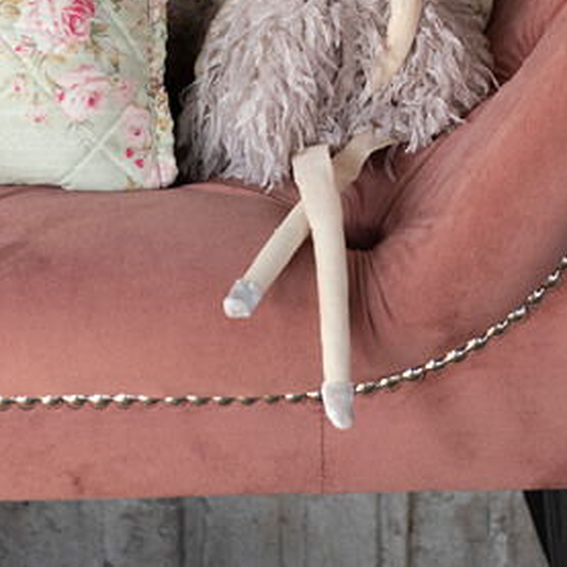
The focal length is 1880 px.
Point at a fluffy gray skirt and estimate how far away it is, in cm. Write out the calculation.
Position in the image: (324, 70)
Edges: (185, 107), (480, 33)
Span in the image = √((480 - 185)² + (107 - 33)²) = 304 px
Actual span ≈ 18.0 cm
Distance from the camera = focal length · actual span / span in the image = 1880 · 18.0 / 304 = 111.3 cm
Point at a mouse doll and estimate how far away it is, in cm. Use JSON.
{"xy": [326, 37], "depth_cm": 110.4}
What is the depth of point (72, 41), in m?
1.11
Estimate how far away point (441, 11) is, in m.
1.13
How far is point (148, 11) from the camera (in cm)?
114.7
